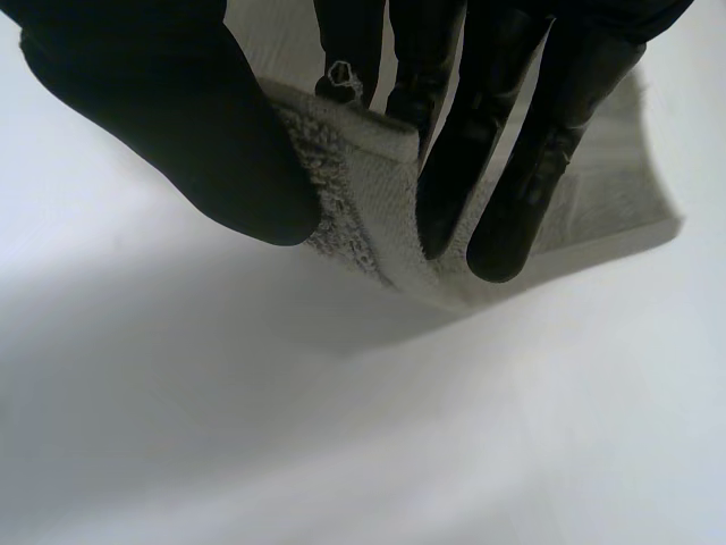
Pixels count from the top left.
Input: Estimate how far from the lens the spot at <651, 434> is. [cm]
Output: 30 centimeters
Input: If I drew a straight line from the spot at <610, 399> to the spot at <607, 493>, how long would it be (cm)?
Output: 6 centimeters
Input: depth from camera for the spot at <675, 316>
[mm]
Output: 345 millimeters
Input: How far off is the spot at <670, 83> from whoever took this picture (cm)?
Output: 45 centimeters
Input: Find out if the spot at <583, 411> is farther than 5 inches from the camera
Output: yes
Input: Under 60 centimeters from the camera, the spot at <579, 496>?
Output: yes
